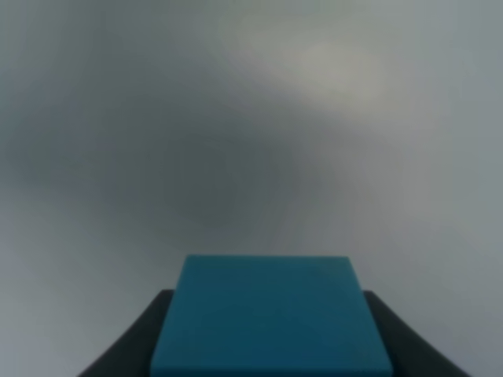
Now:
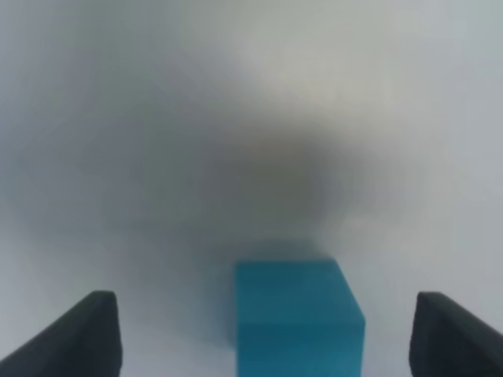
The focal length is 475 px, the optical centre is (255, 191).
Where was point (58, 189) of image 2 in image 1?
out of view
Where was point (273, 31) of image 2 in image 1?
out of view
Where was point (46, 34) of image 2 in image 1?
out of view
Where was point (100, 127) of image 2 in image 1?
out of view
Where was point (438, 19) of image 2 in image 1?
out of view
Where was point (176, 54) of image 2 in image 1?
out of view
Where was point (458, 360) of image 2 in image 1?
on the gripper
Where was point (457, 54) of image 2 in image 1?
out of view
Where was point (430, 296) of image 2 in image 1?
on the gripper
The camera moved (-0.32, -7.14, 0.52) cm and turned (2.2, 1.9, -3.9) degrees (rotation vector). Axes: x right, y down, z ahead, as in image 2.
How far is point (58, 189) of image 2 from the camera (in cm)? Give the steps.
In image 1: out of view, so can't triangulate
Depth by eye ≈ 15.7 cm
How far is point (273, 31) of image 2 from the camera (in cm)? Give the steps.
In image 1: out of view, so can't triangulate
Depth by eye ≈ 15.6 cm
